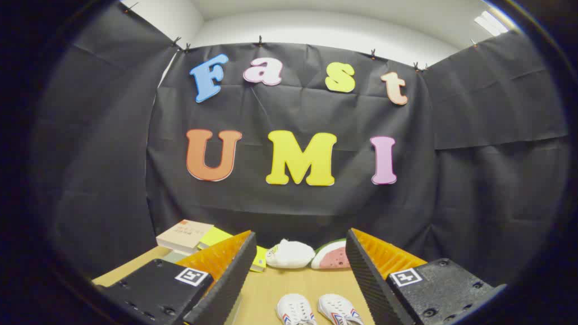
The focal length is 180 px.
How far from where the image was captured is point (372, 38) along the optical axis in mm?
957

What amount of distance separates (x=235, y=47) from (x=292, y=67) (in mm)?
431

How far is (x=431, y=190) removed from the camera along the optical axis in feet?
2.720

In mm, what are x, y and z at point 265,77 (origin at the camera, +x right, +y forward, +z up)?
(-140, 889, 532)

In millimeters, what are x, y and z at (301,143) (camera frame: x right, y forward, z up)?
(58, 879, 107)

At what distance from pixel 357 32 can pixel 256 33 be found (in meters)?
0.769

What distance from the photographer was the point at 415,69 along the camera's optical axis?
917 mm

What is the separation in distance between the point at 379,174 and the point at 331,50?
0.932m

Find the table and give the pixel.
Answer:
(265,296)

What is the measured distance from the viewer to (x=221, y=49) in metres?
0.896

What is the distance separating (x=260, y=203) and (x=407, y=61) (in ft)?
5.001

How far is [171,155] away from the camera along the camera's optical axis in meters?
0.831

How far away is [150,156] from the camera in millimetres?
807

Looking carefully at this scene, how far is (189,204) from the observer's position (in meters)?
0.832

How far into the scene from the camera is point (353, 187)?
0.861 meters
